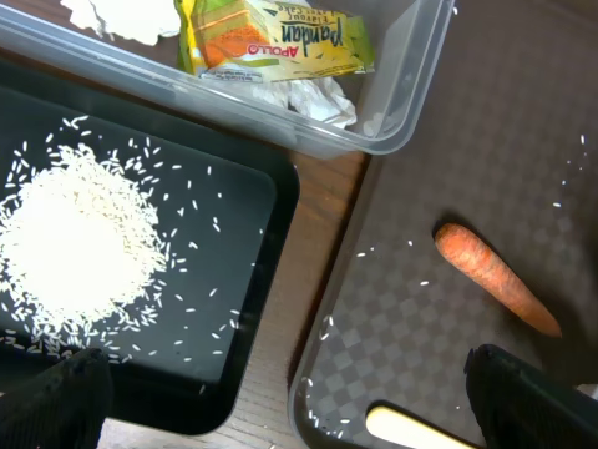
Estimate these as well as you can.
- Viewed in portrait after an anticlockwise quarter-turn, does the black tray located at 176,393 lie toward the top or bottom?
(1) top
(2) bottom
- 2
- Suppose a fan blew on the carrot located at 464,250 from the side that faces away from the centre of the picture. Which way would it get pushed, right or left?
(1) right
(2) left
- 2
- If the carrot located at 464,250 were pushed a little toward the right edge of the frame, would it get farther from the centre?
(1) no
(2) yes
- 2
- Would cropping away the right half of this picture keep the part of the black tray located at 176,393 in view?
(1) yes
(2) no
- 1
